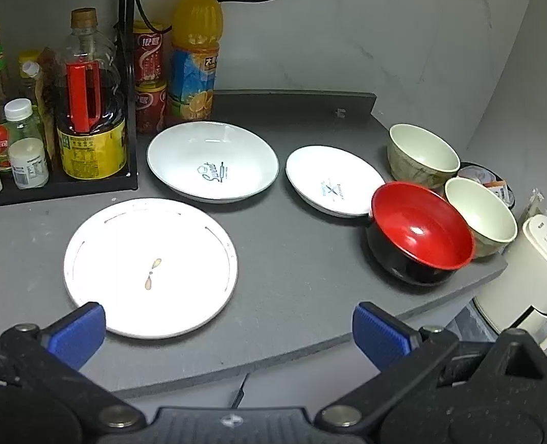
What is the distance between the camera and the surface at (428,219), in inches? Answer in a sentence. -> From where the picture was taken, the surface at (428,219) is about 21.6 in away.
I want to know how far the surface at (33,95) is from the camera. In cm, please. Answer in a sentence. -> The surface at (33,95) has a depth from the camera of 40.5 cm.
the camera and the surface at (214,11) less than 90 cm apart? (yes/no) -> Yes
